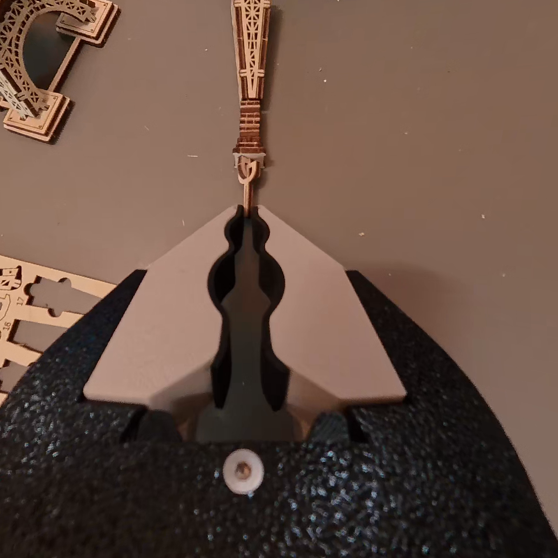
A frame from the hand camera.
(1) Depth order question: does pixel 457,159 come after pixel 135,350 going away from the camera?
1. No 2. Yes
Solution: 2. Yes
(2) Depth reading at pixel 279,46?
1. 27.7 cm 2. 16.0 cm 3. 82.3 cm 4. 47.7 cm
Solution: 2. 16.0 cm
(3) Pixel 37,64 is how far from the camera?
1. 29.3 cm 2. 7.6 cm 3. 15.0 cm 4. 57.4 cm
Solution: 3. 15.0 cm
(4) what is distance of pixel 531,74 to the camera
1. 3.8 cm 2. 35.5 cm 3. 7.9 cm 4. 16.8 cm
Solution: 4. 16.8 cm
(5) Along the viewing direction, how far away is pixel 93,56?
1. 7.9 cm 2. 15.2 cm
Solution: 2. 15.2 cm
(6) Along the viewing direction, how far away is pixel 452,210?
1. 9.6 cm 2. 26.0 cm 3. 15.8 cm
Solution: 3. 15.8 cm
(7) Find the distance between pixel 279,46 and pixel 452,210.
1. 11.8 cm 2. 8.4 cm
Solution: 1. 11.8 cm
